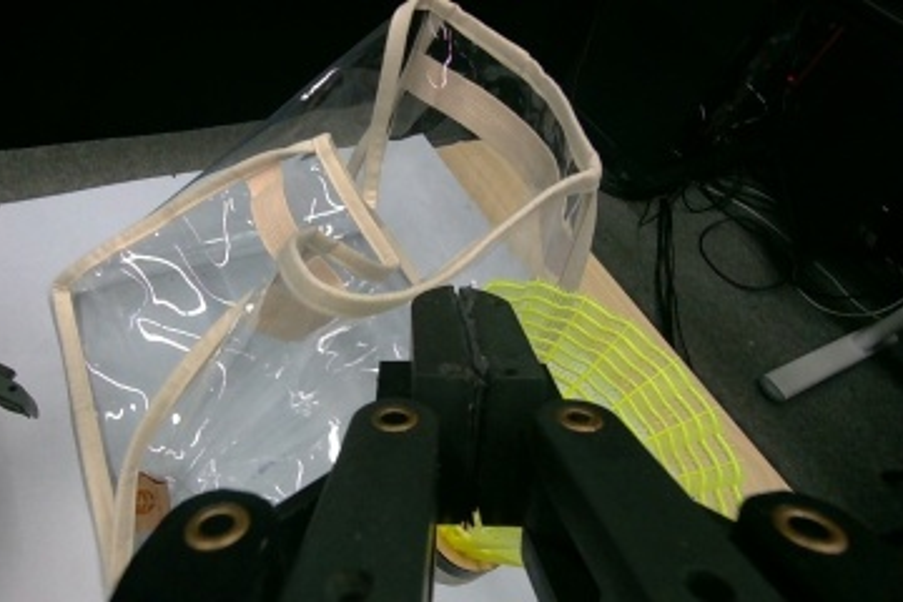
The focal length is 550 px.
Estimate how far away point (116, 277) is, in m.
0.372
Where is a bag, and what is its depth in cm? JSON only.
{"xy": [410, 184], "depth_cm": 50.8}
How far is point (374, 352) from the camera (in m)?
0.394
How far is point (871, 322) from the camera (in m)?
1.449
